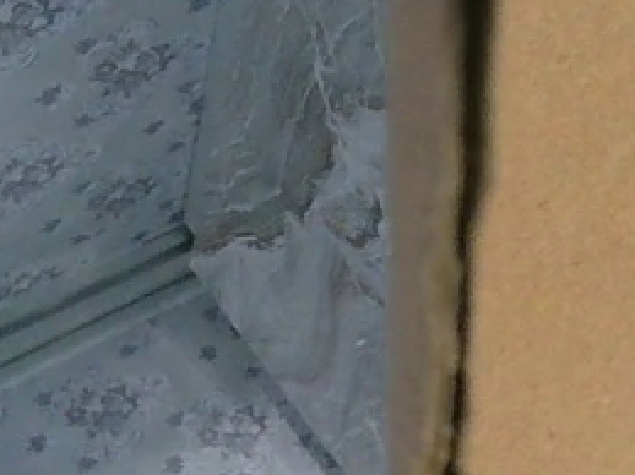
**Question:** quick q: the point at (3, 295) under 30 centimetres from the cam?
**Answer:** No

**Question:** the camera and the point at (263, 285) more than 40 centimetres apart?
**Answer:** Yes

**Question:** Looking at this photo, would you say the point at (148, 184) is nearer to the camera than the point at (327, 321)?
**Answer:** No

**Question:** I'd like the distance from the camera to the point at (300, 248). Give it in centimeters. Roughly is fine. Say it as you would aloud.
**Answer:** Fifty-two centimetres

**Question:** I'd like the distance from the camera to the point at (337, 292). Give it in centimeters. Roughly is fine. Say it as you would aloud.
**Answer:** Fifty-one centimetres

**Question:** Can you tell how far the point at (20, 165) is from the camera? Give it in centimeters. Roughly is fine. Say it as you would aloud.
**Answer:** Fifty-three centimetres

